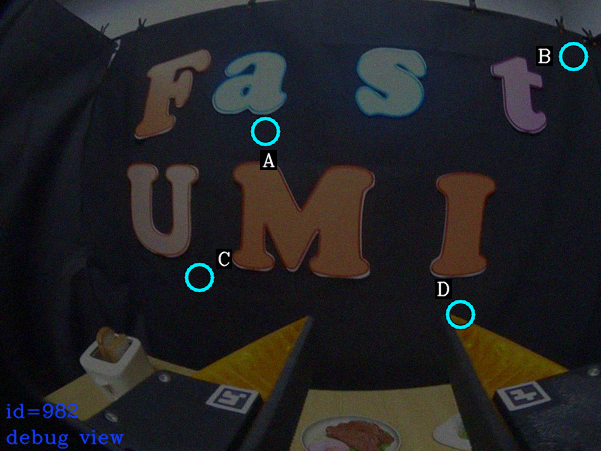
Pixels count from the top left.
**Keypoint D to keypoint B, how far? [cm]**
106.0 cm.

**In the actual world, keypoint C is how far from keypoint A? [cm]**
49.2 cm.

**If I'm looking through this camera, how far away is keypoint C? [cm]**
82.4 cm.

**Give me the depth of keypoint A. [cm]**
74.6 cm.

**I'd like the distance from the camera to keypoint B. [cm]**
52.0 cm.

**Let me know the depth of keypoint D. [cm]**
69.8 cm.

